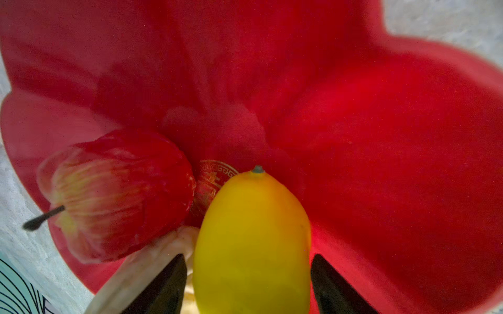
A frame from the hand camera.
> Determine if the beige pear located at (141, 260) is positioned left of the end effector. Write 1 for yes and 0 for no.
1
> Robot, how far forward along the approach axis is the beige pear located at (141, 260) from your fingertips? Reply in plain English.
Roughly 0.5 centimeters ahead of the tips.
> How far from the camera would you say the yellow lemon located at (253, 238) is? Reply in plain English.
Roughly 7.1 centimeters.
> What lateral and vertical jog brings the TCP onto the line toward the red apple located at (120, 192)? Reply in plain English.
Shift it 5.6 centimeters to the left and 4.1 centimeters up.
> how far left-right is the yellow lemon located at (253, 238) relative to the hand
Reply in plain English.
Roughly 0.3 centimeters to the right.
